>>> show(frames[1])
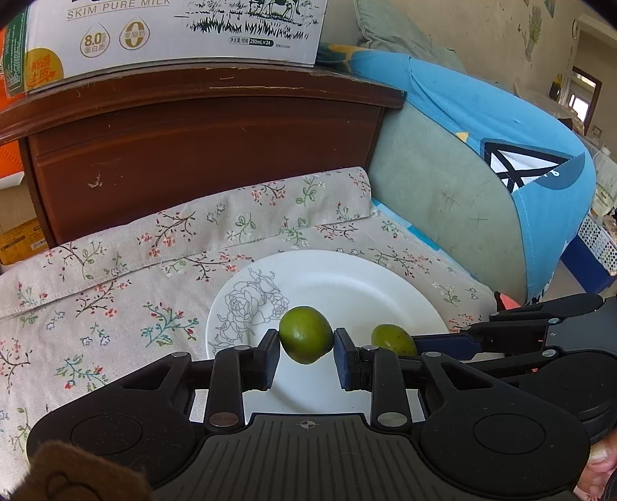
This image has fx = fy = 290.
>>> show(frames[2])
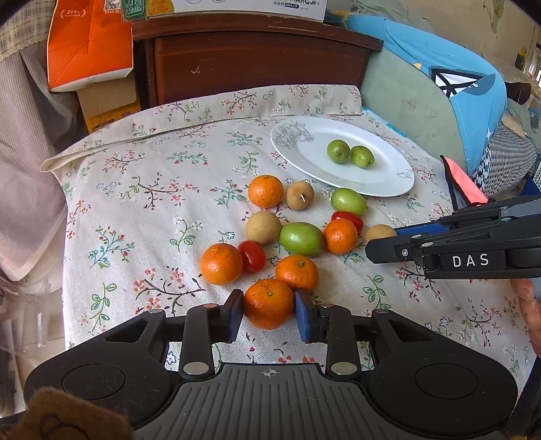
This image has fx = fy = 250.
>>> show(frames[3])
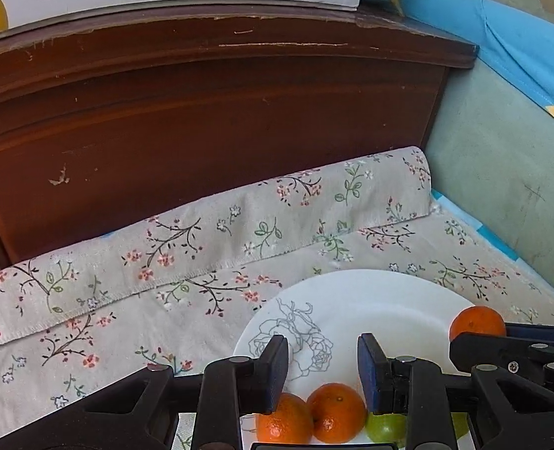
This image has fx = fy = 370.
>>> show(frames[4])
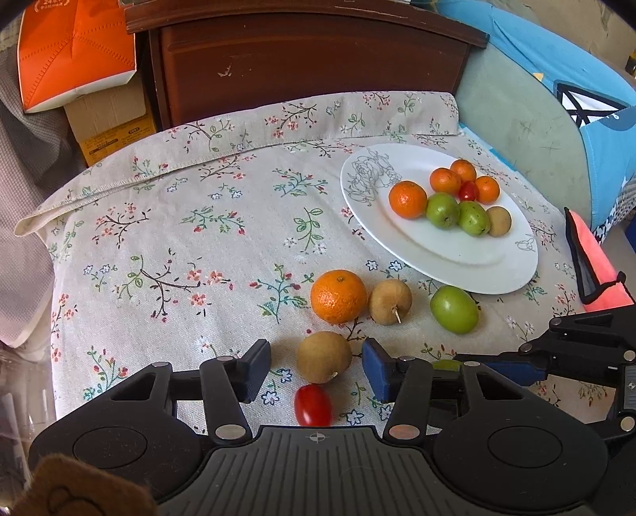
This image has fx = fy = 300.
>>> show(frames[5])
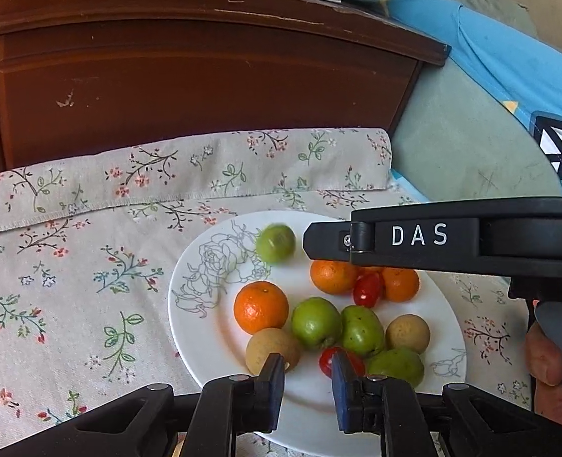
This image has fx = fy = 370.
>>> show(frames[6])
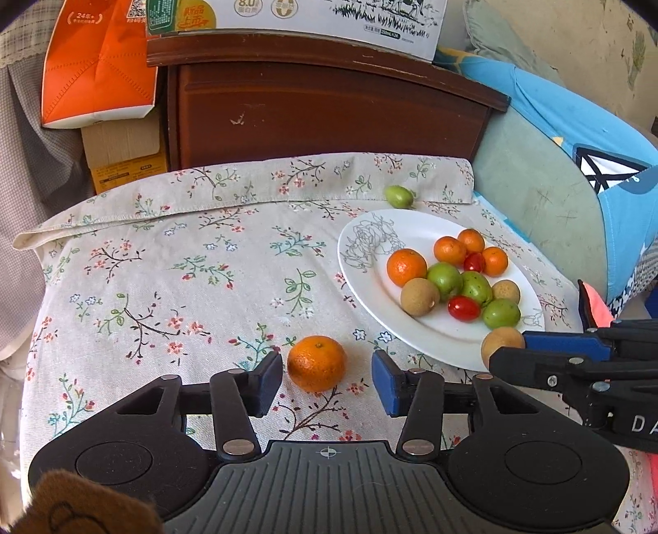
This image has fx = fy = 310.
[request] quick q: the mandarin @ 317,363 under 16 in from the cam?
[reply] Yes.
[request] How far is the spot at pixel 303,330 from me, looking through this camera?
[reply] Around 8.0 in.
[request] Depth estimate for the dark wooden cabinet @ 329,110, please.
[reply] Around 12.1 in.
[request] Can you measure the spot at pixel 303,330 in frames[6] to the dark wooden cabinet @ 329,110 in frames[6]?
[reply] Around 9.9 in.
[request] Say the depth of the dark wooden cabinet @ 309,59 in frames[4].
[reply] Around 10.7 in.
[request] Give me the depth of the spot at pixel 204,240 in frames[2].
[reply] Around 8.3 in.
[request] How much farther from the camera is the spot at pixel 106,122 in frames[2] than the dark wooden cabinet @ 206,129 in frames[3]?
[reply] 6.0 in.
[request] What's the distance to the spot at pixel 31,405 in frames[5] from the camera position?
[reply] Around 5.9 in.
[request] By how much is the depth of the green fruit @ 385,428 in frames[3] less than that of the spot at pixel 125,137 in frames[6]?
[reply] 6.4 in.
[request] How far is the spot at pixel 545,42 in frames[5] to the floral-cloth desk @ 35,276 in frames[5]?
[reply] Around 50.9 in.
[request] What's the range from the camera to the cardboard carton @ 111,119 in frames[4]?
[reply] Around 11.9 in.
